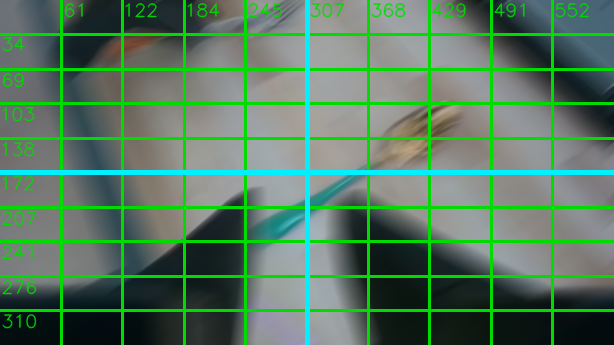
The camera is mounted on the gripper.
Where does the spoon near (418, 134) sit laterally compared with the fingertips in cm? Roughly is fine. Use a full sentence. The sideways correction needed to align the end effector with the spoon near (418, 134) is 11cm right.
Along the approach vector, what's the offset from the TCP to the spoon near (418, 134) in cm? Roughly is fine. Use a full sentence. Counting only the direction the gripper points, the spoon near (418, 134) is ahead of the jaw tips by 19cm.
